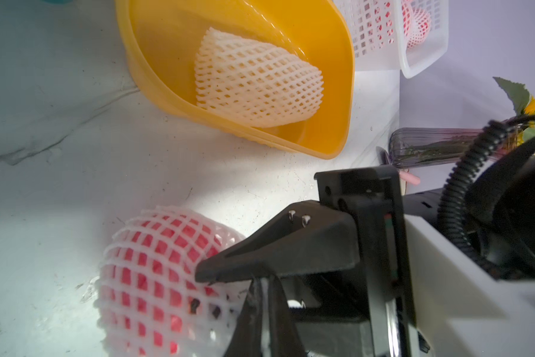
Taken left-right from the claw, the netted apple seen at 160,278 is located 5 cm left.
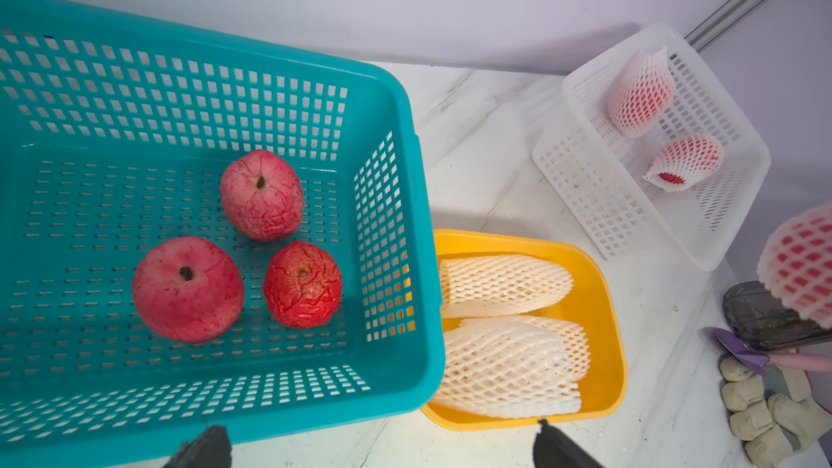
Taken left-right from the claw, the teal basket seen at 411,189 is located 2 cm right.
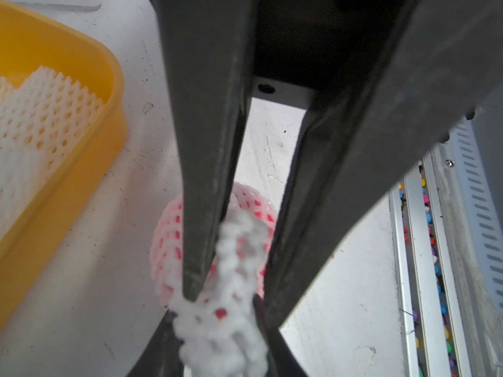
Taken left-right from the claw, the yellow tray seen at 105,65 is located 9 cm left.
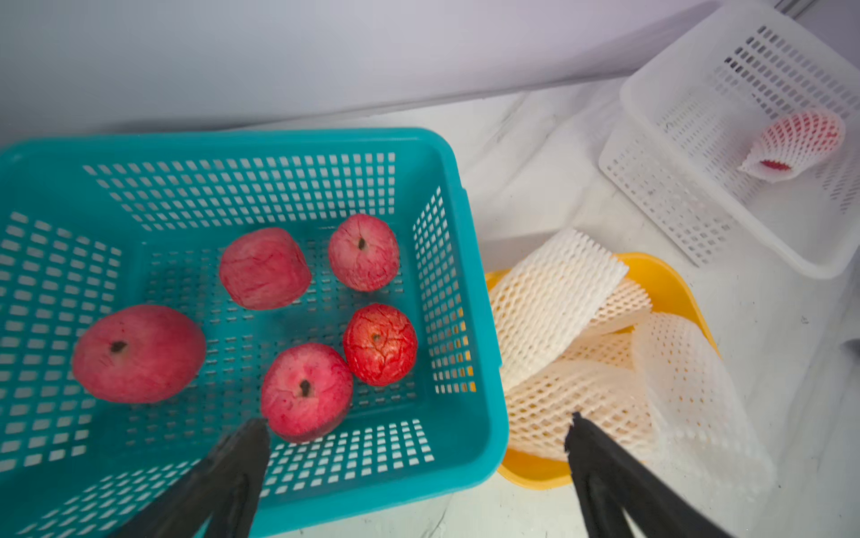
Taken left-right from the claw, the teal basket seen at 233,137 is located 16 cm left.
